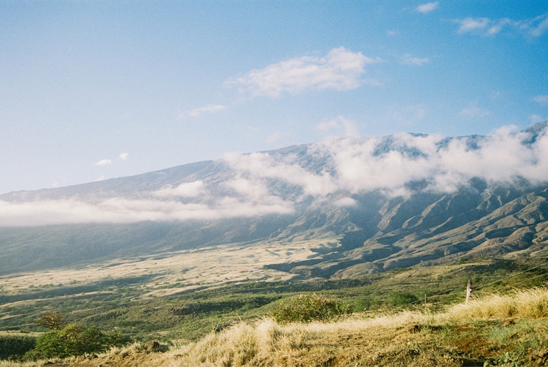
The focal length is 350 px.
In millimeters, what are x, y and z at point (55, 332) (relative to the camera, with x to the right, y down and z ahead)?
(-13569, 9174, 21438)

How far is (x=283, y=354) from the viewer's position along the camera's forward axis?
712 cm

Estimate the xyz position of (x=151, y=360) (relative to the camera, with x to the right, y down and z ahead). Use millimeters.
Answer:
(-3324, 4785, 9398)

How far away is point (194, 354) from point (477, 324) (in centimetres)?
665

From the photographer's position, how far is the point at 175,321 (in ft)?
220

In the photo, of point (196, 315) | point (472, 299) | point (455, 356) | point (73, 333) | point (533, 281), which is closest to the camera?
point (455, 356)

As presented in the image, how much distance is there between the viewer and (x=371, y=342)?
7414mm

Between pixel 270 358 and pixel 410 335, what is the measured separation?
309 cm

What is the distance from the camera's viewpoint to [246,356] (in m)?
7.53

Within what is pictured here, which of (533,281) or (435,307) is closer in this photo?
(435,307)

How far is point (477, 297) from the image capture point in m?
11.4

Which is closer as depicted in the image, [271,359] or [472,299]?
[271,359]

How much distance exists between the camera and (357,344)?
294 inches

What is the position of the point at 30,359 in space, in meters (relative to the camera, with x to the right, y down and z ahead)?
(-12.75, 9.18, 18.11)

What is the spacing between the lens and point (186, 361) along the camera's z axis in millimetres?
8102

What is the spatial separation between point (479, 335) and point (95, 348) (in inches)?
789

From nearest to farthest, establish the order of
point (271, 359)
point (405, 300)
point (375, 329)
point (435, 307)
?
point (271, 359)
point (375, 329)
point (435, 307)
point (405, 300)

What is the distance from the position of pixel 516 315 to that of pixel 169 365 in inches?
339

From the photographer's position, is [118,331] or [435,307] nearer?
[435,307]

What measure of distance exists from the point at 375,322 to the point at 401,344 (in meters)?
2.92

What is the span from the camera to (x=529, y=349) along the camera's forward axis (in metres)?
6.03

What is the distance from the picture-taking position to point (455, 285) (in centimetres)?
7769

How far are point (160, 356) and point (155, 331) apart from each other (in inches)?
2222
